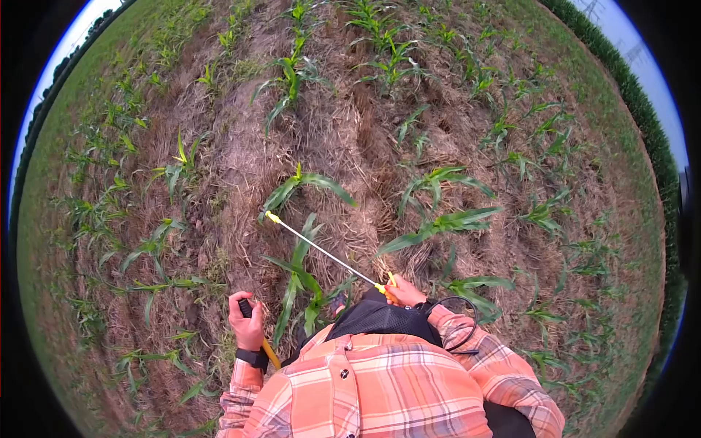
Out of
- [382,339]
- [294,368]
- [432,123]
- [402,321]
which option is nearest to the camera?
[294,368]

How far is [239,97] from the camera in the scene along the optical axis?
4.580ft

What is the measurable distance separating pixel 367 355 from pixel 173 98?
243.5 cm

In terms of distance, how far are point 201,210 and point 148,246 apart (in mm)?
490

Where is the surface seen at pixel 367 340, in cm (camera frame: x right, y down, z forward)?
(2.3, 18.1, 31.5)

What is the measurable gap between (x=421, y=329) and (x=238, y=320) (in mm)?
336

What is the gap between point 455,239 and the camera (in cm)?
123.1

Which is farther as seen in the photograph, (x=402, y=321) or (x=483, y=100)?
(x=483, y=100)

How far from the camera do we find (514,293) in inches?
52.65

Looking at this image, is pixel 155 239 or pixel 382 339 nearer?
pixel 382 339

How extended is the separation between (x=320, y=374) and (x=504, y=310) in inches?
60.21

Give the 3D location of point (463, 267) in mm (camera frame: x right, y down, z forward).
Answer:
(643, 247, 1170)

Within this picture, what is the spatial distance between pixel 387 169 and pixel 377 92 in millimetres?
731

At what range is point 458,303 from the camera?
44.59 inches

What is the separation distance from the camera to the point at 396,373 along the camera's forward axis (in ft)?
0.68

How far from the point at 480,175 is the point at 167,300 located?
243.0 centimetres

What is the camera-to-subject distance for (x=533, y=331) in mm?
1218

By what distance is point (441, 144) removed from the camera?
1.29m

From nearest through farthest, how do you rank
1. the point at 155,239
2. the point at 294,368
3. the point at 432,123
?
the point at 294,368
the point at 155,239
the point at 432,123

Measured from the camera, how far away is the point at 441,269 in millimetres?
1235

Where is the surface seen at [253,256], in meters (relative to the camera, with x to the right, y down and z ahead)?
(-0.540, 0.174, 1.140)

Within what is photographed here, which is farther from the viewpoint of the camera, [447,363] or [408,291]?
[408,291]

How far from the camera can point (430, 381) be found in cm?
19.0
